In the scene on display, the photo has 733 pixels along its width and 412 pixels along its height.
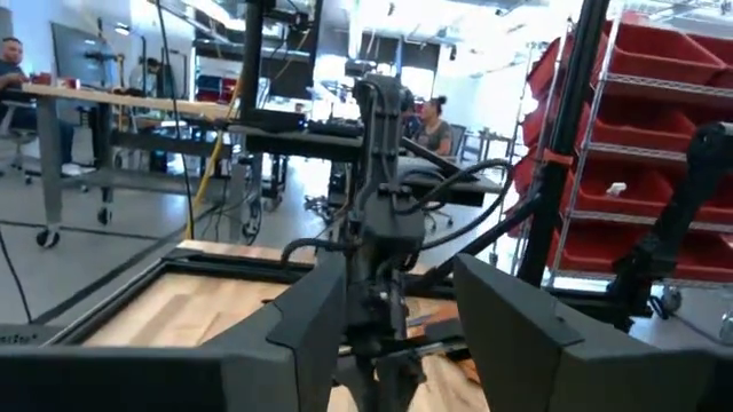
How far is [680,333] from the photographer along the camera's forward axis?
2.24 meters

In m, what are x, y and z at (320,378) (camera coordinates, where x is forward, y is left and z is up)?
(0.070, 0.009, -0.032)

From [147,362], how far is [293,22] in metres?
1.28

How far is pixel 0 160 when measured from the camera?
353.8 centimetres

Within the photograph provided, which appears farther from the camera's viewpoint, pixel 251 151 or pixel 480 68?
pixel 480 68

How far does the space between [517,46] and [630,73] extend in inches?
129.42

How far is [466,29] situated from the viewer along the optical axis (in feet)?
15.36

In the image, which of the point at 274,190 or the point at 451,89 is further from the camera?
the point at 451,89

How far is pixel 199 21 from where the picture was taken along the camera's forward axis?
4.39 metres

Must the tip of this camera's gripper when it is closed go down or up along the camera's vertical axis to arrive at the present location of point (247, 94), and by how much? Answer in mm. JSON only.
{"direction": "up", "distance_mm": 338}

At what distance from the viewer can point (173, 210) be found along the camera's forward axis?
11.247 ft

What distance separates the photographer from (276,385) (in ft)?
0.15

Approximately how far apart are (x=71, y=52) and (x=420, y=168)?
3.90 metres

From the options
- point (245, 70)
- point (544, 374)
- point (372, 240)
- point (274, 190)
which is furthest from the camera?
point (274, 190)

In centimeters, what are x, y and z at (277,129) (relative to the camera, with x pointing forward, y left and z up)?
(100.3, 24.8, 21.6)

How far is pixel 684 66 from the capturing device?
67.95 inches

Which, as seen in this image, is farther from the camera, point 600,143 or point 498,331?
point 600,143

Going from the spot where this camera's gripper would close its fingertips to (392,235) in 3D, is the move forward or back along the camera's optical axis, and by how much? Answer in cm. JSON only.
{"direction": "forward", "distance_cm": 23.8}

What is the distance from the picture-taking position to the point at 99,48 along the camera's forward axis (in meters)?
3.46

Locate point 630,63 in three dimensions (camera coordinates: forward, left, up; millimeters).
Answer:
(1723, -1226, 687)

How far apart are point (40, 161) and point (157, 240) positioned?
864 mm

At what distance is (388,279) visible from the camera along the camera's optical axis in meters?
0.37

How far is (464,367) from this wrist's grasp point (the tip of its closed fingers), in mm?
506

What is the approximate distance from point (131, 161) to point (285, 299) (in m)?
3.81

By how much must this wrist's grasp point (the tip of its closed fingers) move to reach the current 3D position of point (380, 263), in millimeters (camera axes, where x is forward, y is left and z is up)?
(254, -1, -34)

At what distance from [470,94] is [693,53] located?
3.10 meters

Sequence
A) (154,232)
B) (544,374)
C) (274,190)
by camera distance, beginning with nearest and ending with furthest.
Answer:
(544,374)
(154,232)
(274,190)
